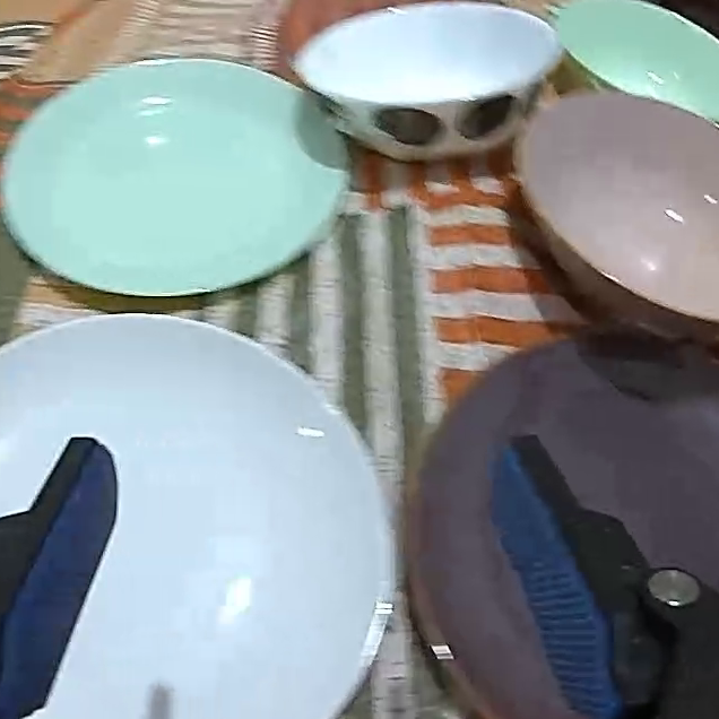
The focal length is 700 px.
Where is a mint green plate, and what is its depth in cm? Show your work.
Location: (178, 173)
Edge pixels: (0, 178), (348, 178)
Span in pixels = 348 - 0 = 348 px
Physical span ≈ 18.8 cm
Distance = focal length × physical span / span in pixels = 700 × 18.8 / 348 = 37.8 cm
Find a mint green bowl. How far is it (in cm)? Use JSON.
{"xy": [658, 60], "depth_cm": 43.6}
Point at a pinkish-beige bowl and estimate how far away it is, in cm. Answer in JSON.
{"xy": [669, 218], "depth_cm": 33.8}
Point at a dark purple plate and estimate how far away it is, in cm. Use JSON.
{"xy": [702, 462], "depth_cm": 25.3}
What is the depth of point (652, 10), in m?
0.44
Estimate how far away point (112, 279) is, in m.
0.31
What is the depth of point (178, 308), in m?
0.31
